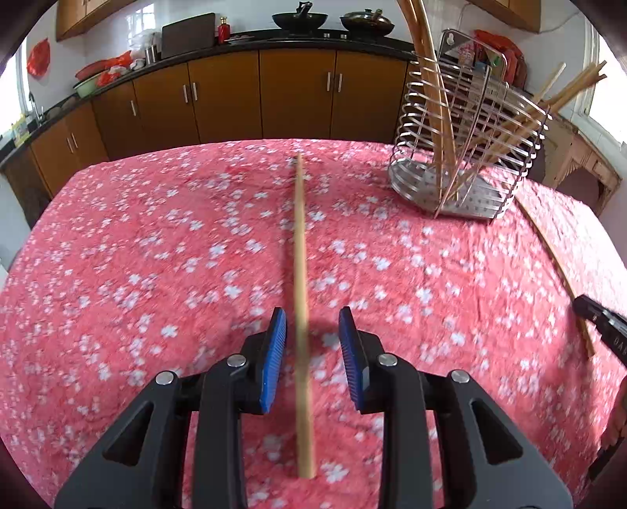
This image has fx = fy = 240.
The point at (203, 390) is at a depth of 61 millimeters.
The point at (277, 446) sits 86 millimeters from the camera.
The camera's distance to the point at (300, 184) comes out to 208 millimeters.
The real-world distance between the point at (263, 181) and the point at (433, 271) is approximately 162 millimeters.
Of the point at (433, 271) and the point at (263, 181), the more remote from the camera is the point at (263, 181).
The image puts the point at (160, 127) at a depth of 1062 millimeters.
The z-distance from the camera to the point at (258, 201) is 193 millimeters.
